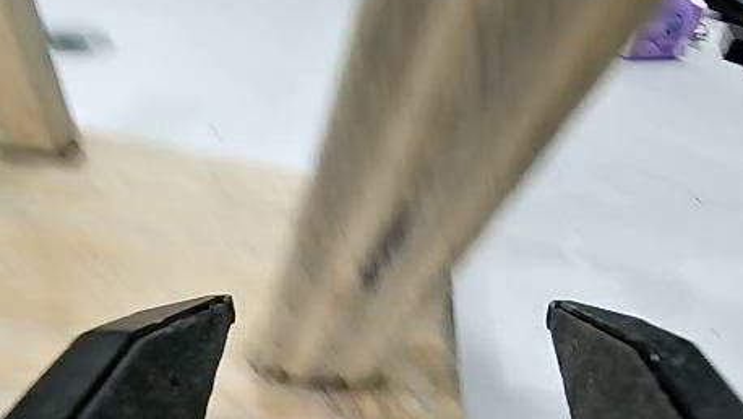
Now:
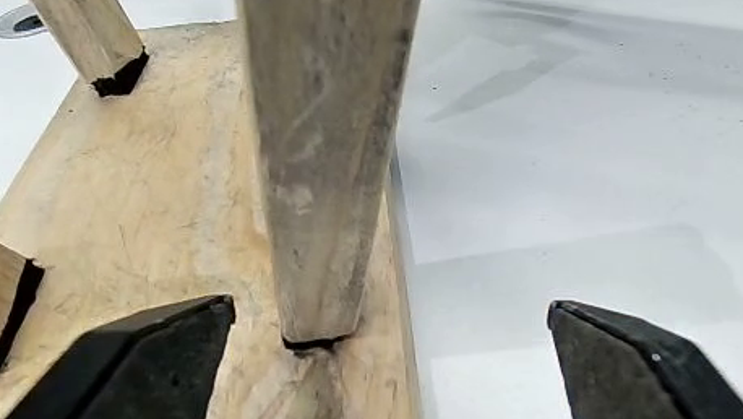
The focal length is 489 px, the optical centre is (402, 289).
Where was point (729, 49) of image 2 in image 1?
[677, 271]
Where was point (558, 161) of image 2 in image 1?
[512, 331]
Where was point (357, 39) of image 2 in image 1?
moved
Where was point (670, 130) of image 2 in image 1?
hidden
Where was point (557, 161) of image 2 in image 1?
[511, 331]
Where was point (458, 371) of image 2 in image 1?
out of view
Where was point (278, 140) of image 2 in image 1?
moved
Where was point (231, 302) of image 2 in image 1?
on the gripper
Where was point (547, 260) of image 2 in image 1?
out of view
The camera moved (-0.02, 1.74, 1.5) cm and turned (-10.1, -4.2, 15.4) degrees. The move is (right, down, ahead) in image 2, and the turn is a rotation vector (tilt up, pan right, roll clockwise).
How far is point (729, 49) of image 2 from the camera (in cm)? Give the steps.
Same point in image 1: (677, 271)
Lens distortion: small
Corrected for the turn = (677, 271) rotated by (10.1, 4.2, -15.4) degrees = (709, 97)
Parallax in y = 97 - 49 = 48 px
Pixels from centre = 97 - 289 = -192 px
Depth = (focal length · move down - pixels from centre · move ahead) / parallax = (489 · 1.74 - (-192) · 1.5) / 48 = (850.86 - (-288)) / 48 = 1138.86 / 48 = 23.7 cm
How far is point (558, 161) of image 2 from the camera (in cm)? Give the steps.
Same point in image 1: (512, 331)
Lens distortion: small
Corrected for the turn = (512, 331) rotated by (10.1, 4.2, -15.4) degrees = (547, 209)
Parallax in y = 209 - 161 = 48 px
Pixels from centre = 209 - 289 = -80 px
Depth = (focal length · move down - pixels from centre · move ahead) / parallax = (489 · 1.74 - (-80) · 1.5) / 48 = (850.86 - (-120)) / 48 = 970.86 / 48 = 20.2 cm
